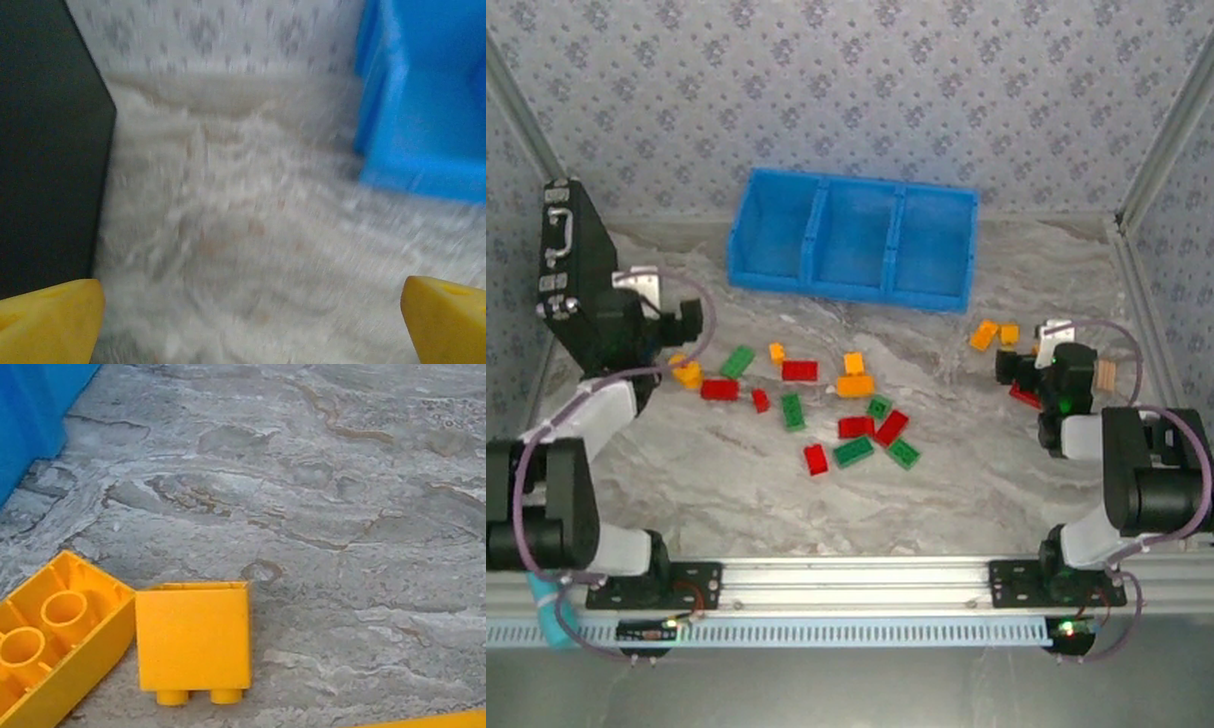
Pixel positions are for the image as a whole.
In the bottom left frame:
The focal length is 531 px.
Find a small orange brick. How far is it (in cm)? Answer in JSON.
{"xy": [194, 636], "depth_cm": 14.8}
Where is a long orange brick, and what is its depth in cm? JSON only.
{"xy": [7, 677], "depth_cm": 14.6}
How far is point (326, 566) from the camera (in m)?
0.20
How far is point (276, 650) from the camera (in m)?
0.17
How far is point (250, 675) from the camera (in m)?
0.15
